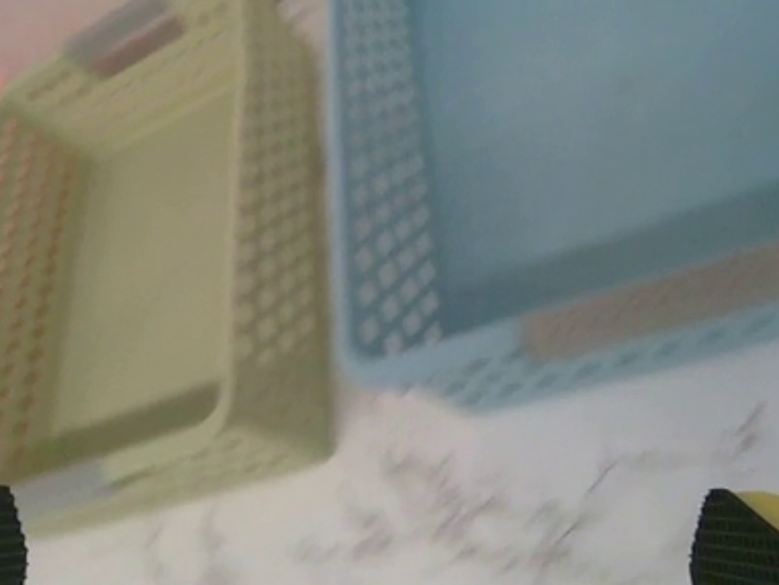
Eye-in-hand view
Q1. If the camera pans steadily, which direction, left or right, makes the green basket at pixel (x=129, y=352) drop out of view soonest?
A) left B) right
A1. B

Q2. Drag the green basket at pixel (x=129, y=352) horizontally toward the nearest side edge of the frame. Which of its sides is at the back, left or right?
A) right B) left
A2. A

